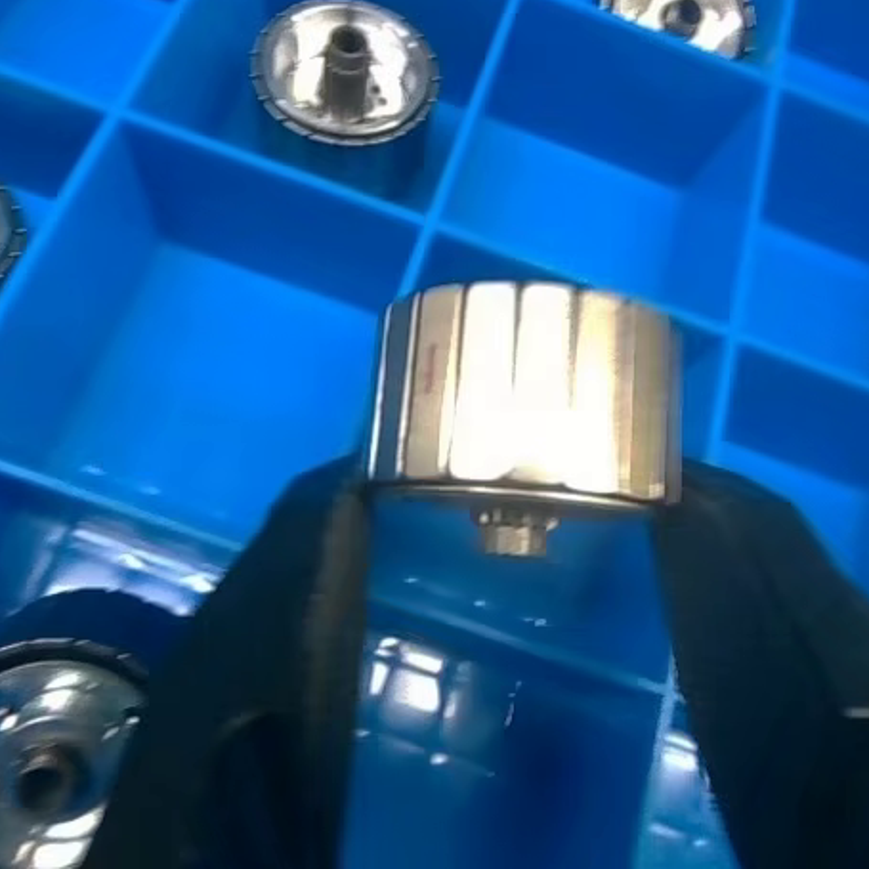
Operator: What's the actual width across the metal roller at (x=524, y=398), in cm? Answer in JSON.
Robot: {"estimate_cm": 3.8}
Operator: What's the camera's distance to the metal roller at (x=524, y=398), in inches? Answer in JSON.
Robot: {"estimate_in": 3.5}
